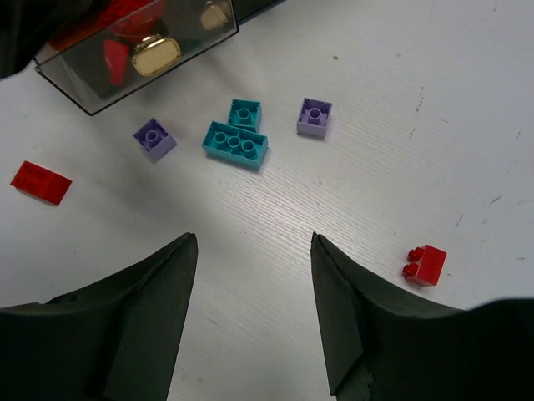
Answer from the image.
To move the view from the lavender plastic brick at (156, 141) over to the red two-by-four studded plastic brick at (34, 180), should the frame pan left or right?
1: right
2: left
Answer:
2
Counting the teal plastic brick at (236, 145) and the red two-by-four studded plastic brick at (34, 180), how many lie further right in the image than the red two-by-four studded plastic brick at (34, 180): none or one?
1: none
2: one
Answer:
2
